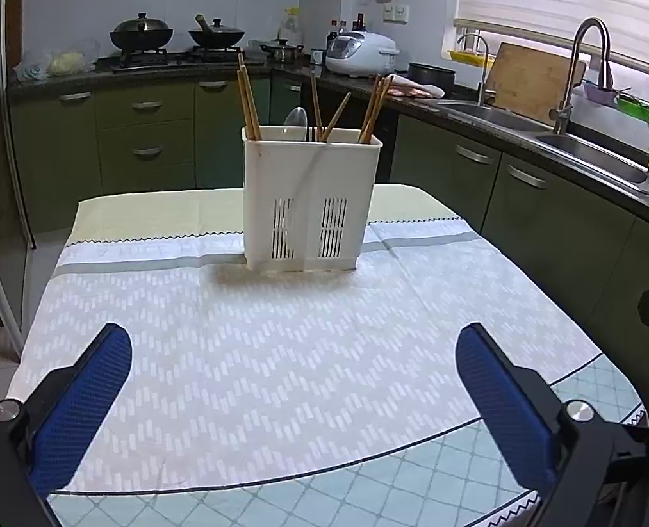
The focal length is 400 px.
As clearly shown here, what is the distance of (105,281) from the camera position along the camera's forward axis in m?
0.401

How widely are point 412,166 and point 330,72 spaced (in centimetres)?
78.7

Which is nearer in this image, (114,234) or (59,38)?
(114,234)

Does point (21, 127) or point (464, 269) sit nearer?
point (464, 269)

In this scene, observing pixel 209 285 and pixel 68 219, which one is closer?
pixel 209 285

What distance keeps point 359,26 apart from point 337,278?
187.2cm

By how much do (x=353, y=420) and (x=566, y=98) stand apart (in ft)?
4.289

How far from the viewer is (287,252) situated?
449 mm

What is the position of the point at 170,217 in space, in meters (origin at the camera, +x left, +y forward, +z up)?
(0.225, 0.545, 0.065)

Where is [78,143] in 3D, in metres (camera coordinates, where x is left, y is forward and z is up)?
(1.083, 1.438, 0.508)

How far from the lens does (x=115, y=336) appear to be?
9.8 cm

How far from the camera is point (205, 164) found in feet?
6.138

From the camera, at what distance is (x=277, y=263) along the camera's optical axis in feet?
1.494

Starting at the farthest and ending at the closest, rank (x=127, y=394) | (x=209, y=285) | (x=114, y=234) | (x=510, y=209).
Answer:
1. (x=510, y=209)
2. (x=114, y=234)
3. (x=209, y=285)
4. (x=127, y=394)

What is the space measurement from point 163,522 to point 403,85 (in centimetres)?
136.1

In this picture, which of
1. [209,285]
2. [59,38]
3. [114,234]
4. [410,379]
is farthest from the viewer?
[59,38]

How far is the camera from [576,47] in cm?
97.4

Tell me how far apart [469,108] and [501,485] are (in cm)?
131.4

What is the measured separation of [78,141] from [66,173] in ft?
0.539

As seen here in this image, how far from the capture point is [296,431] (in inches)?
11.31

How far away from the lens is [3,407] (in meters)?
0.059

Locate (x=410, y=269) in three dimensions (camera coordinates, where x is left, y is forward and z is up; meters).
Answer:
(-0.110, 0.498, -0.009)

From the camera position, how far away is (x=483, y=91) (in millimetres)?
1361
